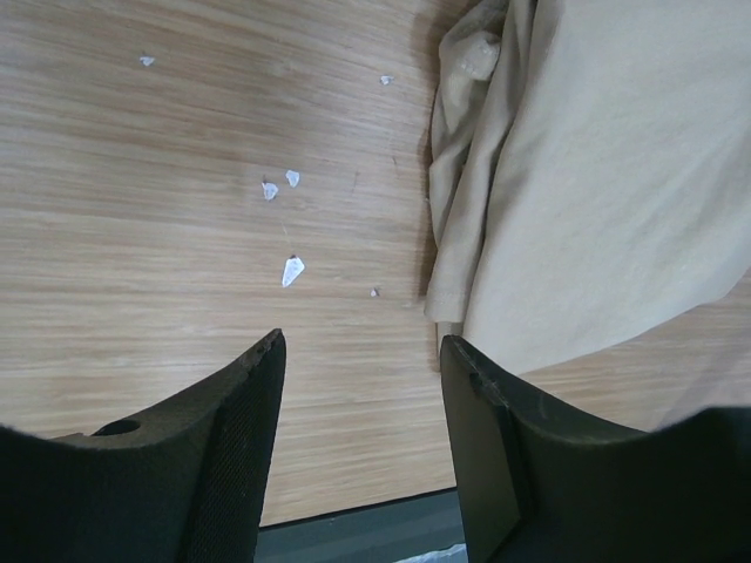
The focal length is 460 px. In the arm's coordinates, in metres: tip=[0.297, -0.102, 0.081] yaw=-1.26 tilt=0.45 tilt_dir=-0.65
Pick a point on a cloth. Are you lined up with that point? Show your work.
Cloth: at (580, 157)
Going straight down, the gripper lands at: (307, 238)
Gap right in the picture ≈ 0.136 m
Gap up in the picture ≈ 0.021 m
Picture right, in the arm's axes = (cos(yaw), sin(yaw)) = (cos(-1.26), sin(-1.26)) = (0.306, -0.952)
Picture up, in the arm's axes = (-sin(yaw), cos(yaw)) = (0.952, 0.306)
Move = gap right × picture right + gap up × picture up = 0.136 × (0.306, -0.952) + 0.021 × (0.952, 0.306) = (0.062, -0.123) m
Target = tip + move = (0.297, -0.102) + (0.062, -0.123) = (0.359, -0.225) m
Distance to move = √(0.062² + (-0.123)²) = 0.138 m
Lined up (within 0.02 m)? 0.138 ≥ 0.02, so no
